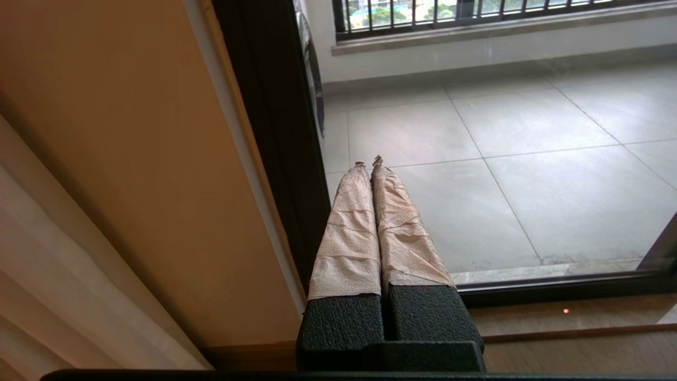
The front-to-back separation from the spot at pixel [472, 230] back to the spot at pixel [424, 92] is sixty-eight centimetres.
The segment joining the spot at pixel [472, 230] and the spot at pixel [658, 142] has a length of ninety-seven centimetres.
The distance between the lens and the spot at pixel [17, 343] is forty-seven centimetres.
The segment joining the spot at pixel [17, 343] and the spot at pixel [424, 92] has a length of one hundred eighty-four centimetres.
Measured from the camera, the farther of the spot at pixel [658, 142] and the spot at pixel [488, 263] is the spot at pixel [658, 142].
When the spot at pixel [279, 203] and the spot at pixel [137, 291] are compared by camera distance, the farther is the spot at pixel [279, 203].
